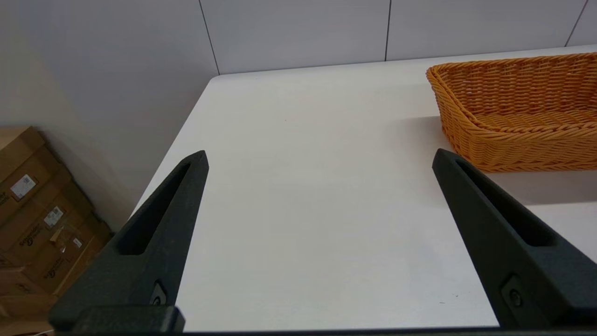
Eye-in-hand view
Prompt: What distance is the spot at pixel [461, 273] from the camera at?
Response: About 30.1 centimetres from the camera.

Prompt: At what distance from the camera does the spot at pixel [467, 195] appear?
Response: The spot at pixel [467, 195] sits about 10.0 centimetres away.

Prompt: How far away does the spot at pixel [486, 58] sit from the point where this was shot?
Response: 66.9 centimetres, roughly.

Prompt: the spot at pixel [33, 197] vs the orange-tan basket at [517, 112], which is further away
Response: The spot at pixel [33, 197] is more distant.

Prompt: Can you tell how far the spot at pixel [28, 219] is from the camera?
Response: It's about 77.8 centimetres away.

